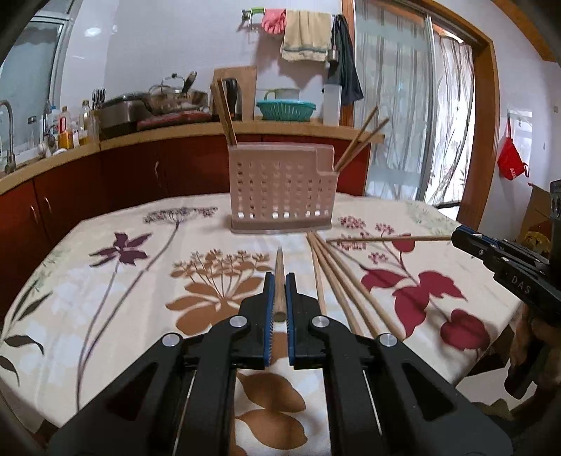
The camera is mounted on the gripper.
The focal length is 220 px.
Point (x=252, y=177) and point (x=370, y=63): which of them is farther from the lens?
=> point (x=370, y=63)
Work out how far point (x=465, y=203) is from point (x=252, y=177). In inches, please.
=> 83.7 inches
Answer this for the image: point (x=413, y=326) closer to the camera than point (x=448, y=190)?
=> yes
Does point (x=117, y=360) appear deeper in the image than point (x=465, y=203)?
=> no
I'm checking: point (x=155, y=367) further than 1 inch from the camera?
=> yes
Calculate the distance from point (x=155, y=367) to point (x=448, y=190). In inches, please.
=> 82.8 inches
